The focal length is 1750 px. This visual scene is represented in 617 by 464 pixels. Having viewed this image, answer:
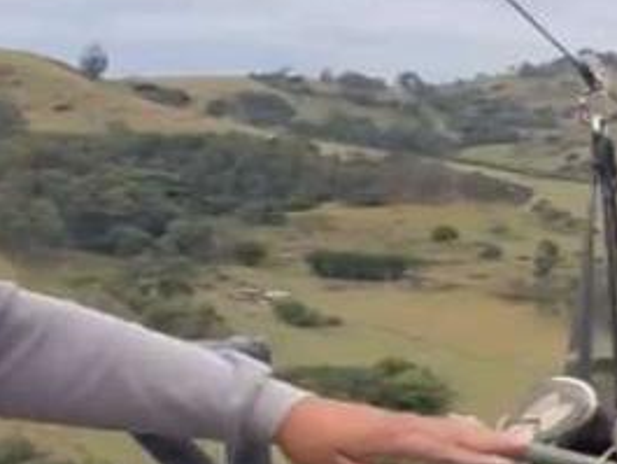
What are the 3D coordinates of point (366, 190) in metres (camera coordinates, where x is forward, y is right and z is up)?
(39.75, 1.33, 0.95)

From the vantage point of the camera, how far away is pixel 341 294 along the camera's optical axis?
102 ft

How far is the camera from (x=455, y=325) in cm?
2953

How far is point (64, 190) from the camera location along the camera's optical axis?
33056mm

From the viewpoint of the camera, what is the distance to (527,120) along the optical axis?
39108 millimetres

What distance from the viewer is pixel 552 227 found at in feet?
118

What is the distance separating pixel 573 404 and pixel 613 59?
6.03ft

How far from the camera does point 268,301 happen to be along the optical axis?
2859 cm

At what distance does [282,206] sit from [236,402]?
3658 cm

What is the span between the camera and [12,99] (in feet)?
136

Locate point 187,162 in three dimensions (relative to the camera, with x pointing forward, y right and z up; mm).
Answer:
(38325, -2601, 1510)

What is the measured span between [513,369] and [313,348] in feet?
9.57

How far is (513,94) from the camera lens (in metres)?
42.7

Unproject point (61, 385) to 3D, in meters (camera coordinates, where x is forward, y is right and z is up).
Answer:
(1.89, -0.26, -0.16)

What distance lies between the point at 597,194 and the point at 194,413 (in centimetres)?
264

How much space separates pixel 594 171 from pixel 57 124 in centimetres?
3631

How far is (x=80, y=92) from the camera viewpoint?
43.4m
